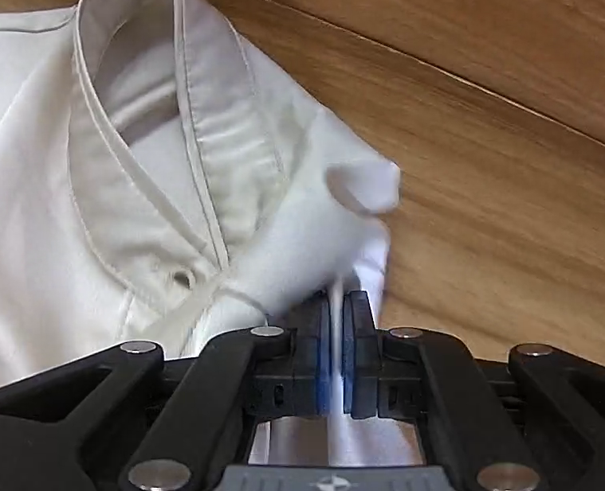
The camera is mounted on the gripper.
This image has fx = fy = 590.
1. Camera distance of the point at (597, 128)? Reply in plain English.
21.9 cm.
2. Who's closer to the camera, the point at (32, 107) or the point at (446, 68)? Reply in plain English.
That's the point at (32, 107).
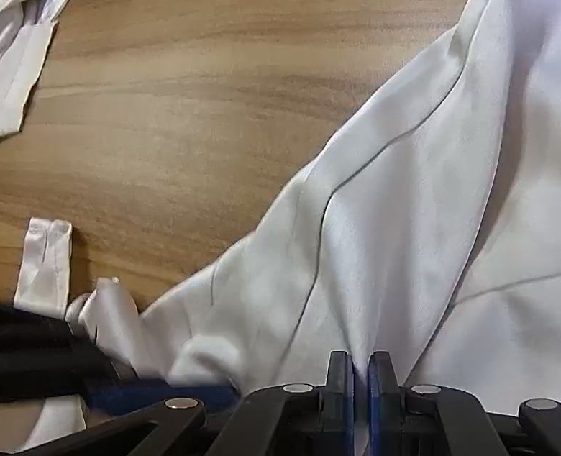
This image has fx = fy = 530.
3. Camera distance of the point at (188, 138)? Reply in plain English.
28.0 cm.
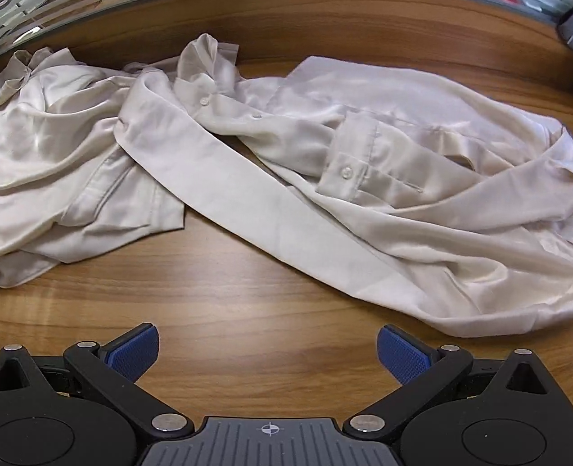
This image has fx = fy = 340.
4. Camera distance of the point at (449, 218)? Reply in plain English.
30.4 cm.
